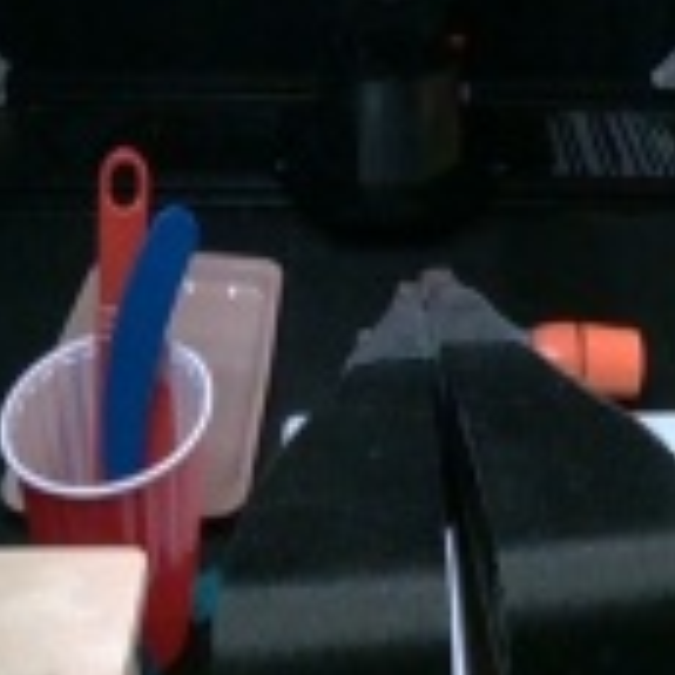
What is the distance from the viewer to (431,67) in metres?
0.583

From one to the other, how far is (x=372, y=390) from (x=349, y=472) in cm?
1.8

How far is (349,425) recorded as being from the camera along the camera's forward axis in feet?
0.331

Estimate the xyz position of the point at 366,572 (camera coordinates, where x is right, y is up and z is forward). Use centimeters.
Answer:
(0.3, -1.4, 7.7)

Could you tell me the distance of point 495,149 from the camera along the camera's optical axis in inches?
27.00

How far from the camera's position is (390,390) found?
0.356ft

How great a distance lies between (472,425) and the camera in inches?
3.83

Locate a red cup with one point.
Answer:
(108, 537)

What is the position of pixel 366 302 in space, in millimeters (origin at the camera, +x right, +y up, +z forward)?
(19, 18, 588)

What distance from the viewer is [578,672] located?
0.072m

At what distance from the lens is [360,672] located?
0.073 meters

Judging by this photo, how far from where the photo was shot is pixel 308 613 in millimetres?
75
